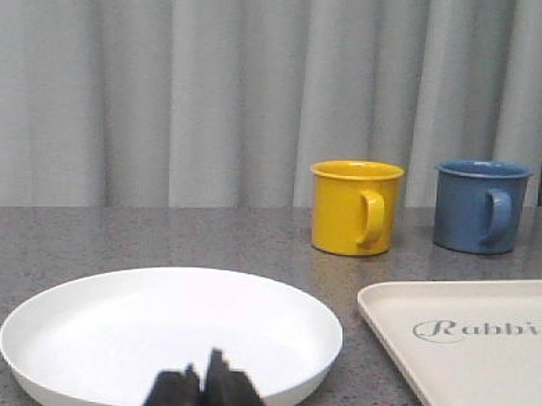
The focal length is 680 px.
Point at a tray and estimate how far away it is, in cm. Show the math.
Pixel: (88, 344)
Endpoints: (7, 363), (339, 325)
Span in pixels = √((339 − 7)² + (363 − 325)²) = 334 px
Physical span ≈ 17.9 cm
Distance from the camera = focal length × physical span / span in pixels = 680 × 17.9 / 334 = 36.4 cm
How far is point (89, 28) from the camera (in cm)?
67.7
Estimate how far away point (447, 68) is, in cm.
70.1
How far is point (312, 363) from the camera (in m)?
0.369
